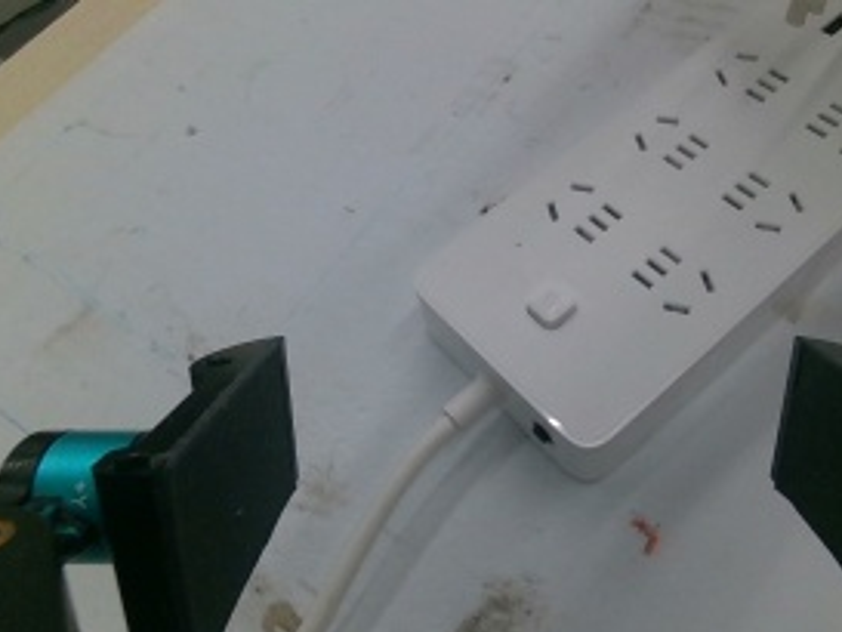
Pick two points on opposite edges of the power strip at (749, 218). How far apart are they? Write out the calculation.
Physical size ≈ 8.8 cm
Endpoints: (642, 100), (810, 285)
Size in the image = √((810 − 642)² + (285 − 100)²) = 250 px
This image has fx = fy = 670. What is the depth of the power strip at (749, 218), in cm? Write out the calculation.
Distance = focal length × physical size / size in the image = 670 × 8.8 / 250 = 23.6 cm
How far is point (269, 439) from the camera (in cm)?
9.9
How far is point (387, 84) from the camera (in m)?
0.309
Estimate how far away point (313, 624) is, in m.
0.198
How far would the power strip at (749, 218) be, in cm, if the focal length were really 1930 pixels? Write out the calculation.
Distance = focal length × physical size / size in the image = 1930 × 8.8 / 250 = 67.9 cm
